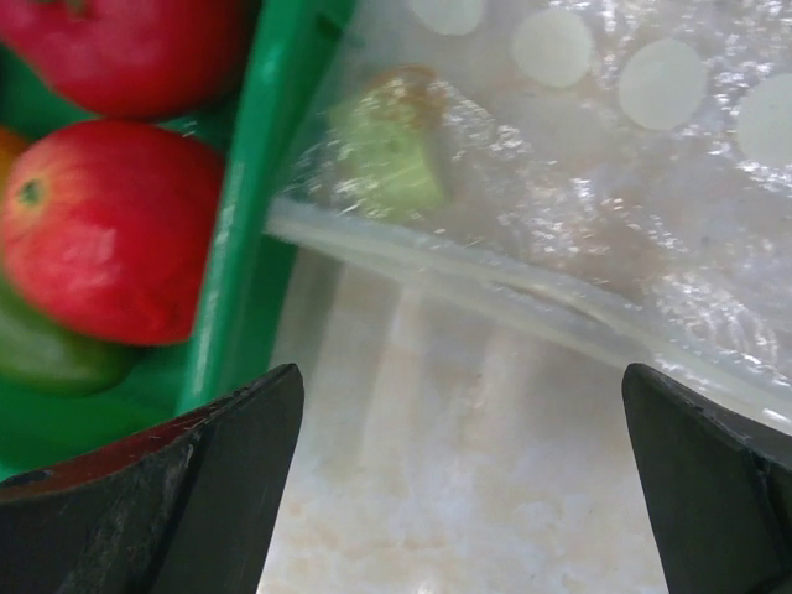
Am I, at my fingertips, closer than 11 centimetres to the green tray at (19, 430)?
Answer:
no
